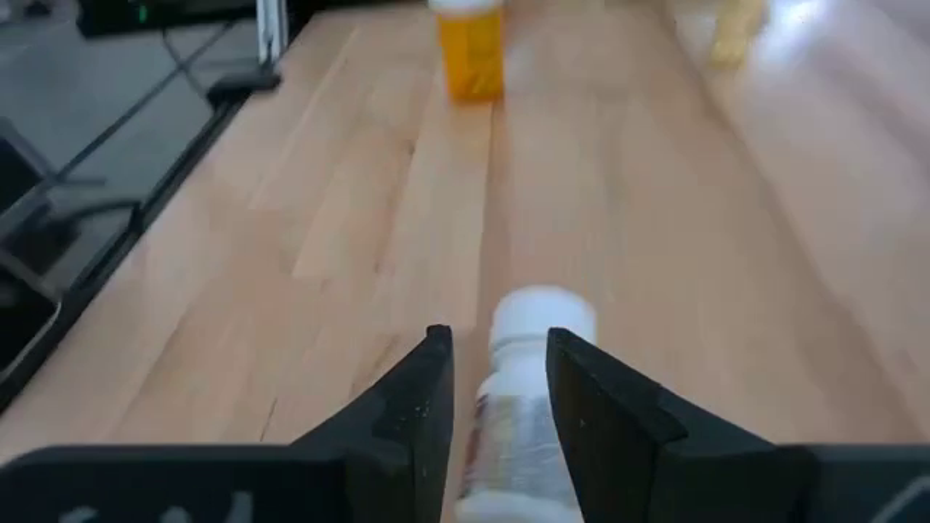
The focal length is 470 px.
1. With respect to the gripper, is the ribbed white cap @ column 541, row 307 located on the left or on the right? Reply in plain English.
Right for the ribbed white cap @ column 541, row 307.
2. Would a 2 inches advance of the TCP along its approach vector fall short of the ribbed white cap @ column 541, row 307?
Yes
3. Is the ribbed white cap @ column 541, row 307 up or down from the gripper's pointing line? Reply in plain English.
Move the gripper down.
